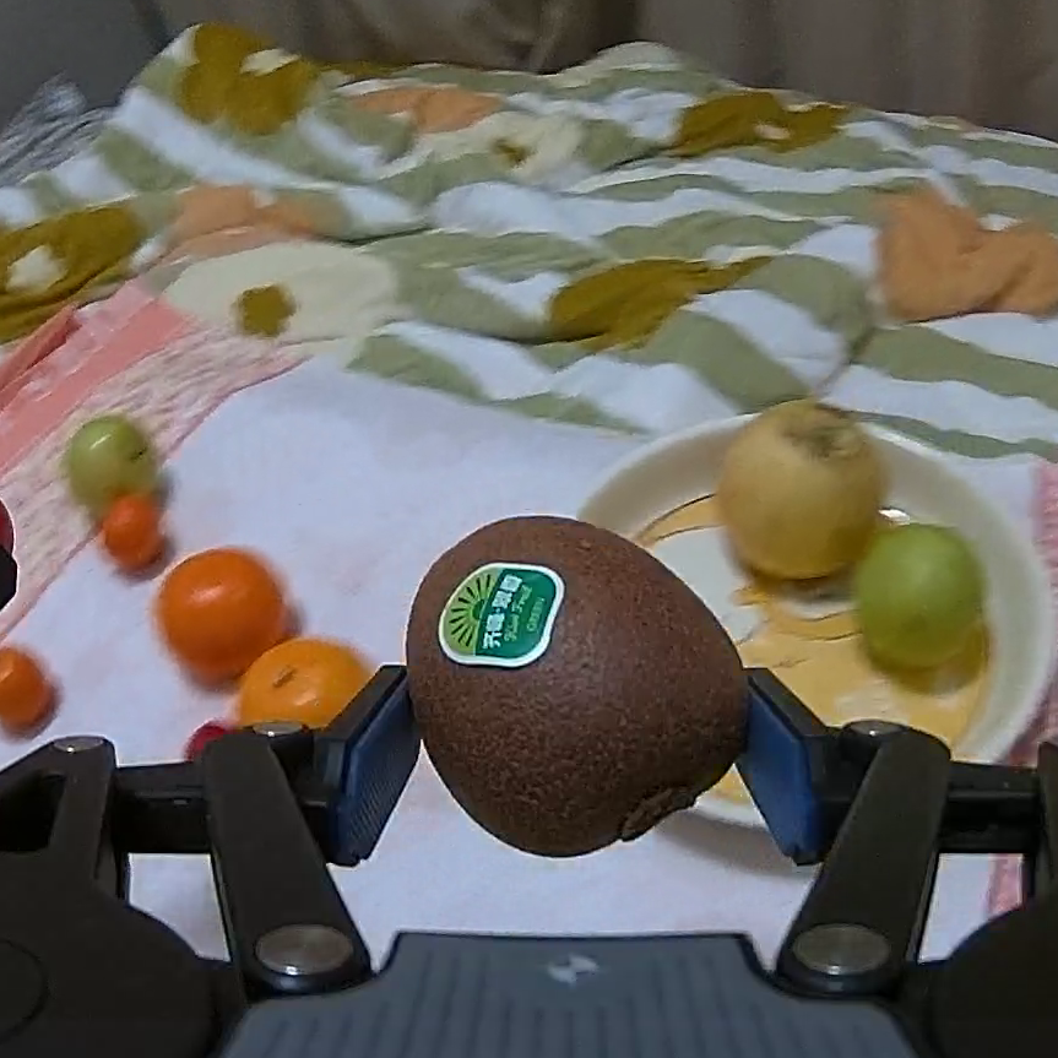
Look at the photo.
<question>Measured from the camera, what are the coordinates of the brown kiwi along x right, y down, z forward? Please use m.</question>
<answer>(0.002, 0.037, 0.116)</answer>
